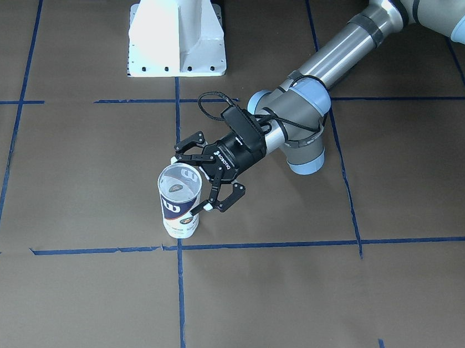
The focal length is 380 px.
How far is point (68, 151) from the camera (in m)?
0.923
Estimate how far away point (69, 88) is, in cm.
99.8
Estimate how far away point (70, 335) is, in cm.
75.3
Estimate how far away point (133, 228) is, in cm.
84.8
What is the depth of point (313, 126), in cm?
70.0
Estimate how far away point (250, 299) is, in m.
0.796
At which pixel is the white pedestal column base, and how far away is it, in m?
(167, 38), 0.998 m
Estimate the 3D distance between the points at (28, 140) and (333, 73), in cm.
71.9
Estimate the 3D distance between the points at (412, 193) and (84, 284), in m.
0.780
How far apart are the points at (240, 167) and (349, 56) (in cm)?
36.4
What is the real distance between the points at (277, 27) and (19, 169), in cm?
81.4
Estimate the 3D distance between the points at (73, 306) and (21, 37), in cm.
76.8
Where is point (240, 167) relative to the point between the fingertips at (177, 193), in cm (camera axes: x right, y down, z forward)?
11.1, -4.5, -1.6
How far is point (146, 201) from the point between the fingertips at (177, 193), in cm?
20.8
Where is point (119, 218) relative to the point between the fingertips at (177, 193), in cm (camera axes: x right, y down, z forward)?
-14.2, 5.1, 16.7
